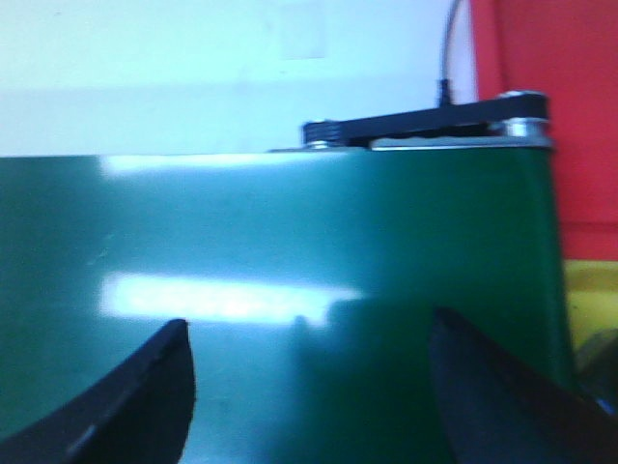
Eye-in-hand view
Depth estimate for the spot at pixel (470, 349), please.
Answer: 92 mm
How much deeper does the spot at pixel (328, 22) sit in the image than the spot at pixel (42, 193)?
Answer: 79 mm
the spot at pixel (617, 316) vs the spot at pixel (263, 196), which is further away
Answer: The spot at pixel (617, 316)
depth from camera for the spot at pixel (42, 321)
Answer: 226 mm
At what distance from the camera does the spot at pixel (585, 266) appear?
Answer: 237 mm
